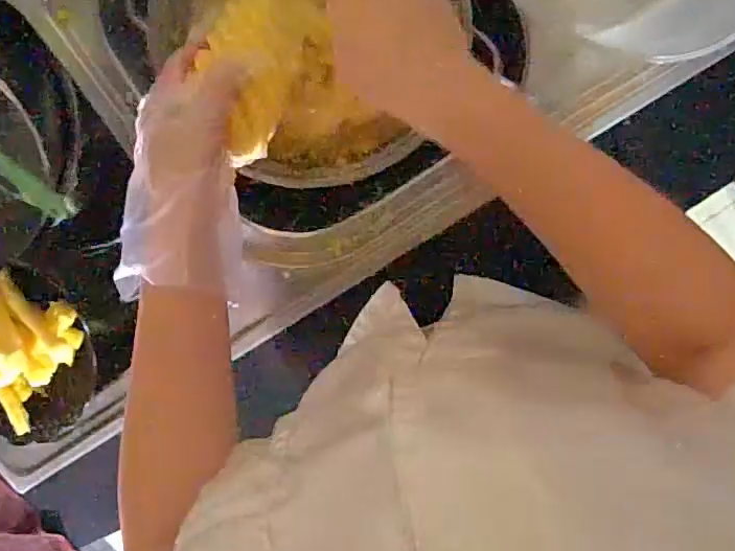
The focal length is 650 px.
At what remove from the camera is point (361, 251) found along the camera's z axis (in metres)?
0.509

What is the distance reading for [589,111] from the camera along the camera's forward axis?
0.445 metres

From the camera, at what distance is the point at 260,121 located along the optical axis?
0.433m

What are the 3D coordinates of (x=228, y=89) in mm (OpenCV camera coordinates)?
(-88, -121, 398)

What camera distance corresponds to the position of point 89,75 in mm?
474

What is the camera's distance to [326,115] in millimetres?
540

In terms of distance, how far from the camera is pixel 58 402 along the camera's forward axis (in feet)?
1.880

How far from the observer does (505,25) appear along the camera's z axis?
1.506 ft

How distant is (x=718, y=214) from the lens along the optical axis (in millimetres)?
1221

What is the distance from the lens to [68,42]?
465mm
